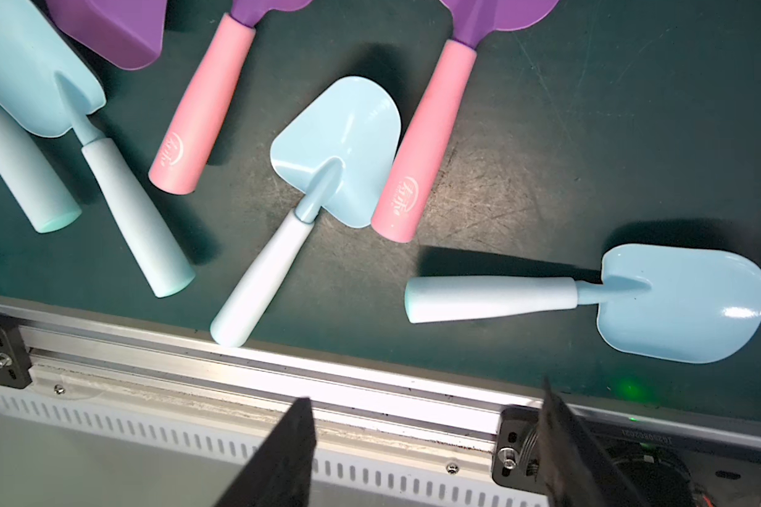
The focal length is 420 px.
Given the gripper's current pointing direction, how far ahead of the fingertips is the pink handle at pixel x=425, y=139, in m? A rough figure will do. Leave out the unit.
0.14

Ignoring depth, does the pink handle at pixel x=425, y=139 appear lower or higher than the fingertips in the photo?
Higher.

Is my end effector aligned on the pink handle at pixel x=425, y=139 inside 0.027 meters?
Yes.

